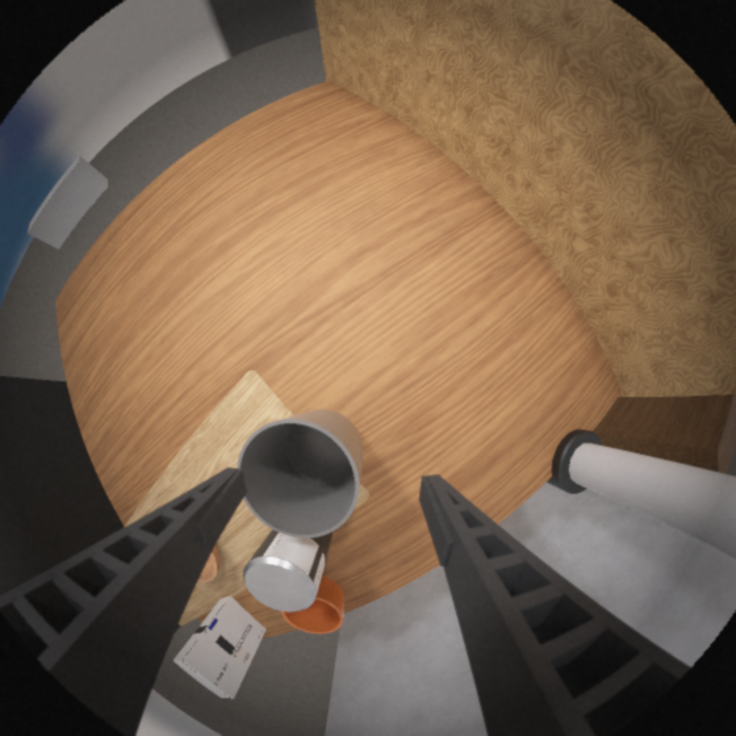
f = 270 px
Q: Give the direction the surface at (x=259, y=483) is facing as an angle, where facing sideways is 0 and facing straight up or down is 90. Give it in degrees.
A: about 0°
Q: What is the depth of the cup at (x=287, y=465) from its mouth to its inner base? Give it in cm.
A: about 11.7 centimeters
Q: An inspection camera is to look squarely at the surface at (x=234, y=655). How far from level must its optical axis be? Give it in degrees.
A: about 0°
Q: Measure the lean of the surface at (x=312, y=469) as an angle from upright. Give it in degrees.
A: about 90°
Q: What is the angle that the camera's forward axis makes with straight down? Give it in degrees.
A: about 5°
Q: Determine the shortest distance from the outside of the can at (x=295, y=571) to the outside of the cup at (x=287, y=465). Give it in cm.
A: about 2.8 centimeters
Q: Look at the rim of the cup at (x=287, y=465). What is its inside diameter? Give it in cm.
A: about 8.6 centimeters
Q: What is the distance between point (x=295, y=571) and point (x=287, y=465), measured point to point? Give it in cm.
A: about 12.6 centimeters
